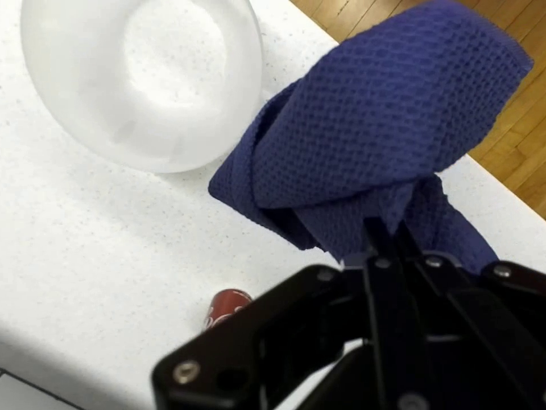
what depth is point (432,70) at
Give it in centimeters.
Roughly 12.7 centimeters from the viewpoint.
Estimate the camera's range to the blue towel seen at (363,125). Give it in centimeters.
Approximately 13.5 centimeters.
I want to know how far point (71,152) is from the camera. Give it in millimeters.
488 millimeters.
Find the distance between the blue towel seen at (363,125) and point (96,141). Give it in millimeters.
approx 359 millimeters
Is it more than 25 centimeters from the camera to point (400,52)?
No
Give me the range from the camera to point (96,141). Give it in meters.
0.429 meters from the camera.
